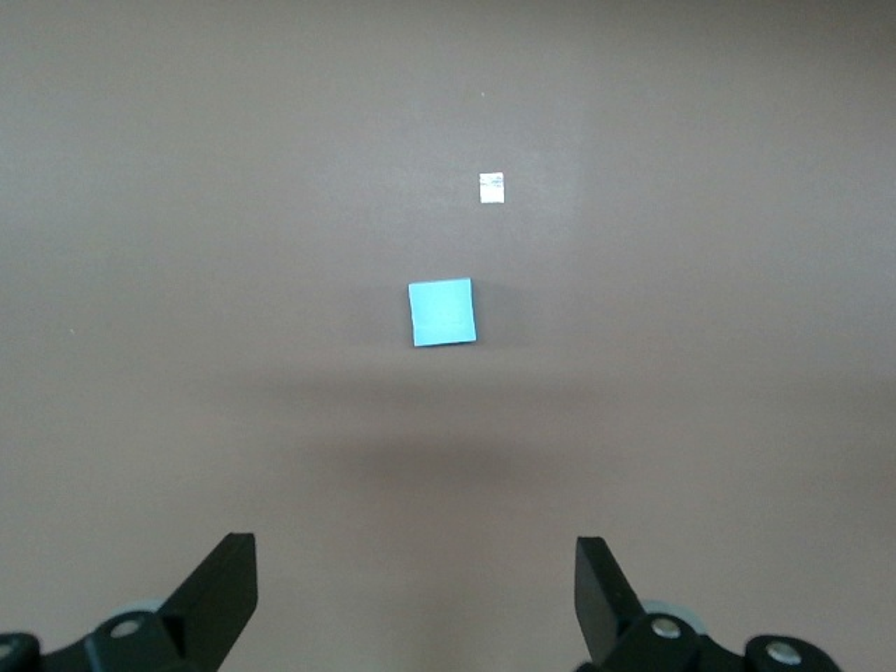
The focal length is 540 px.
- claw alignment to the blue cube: 0.00 m to the right; 0.06 m up
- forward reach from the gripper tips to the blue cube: 0.39 m
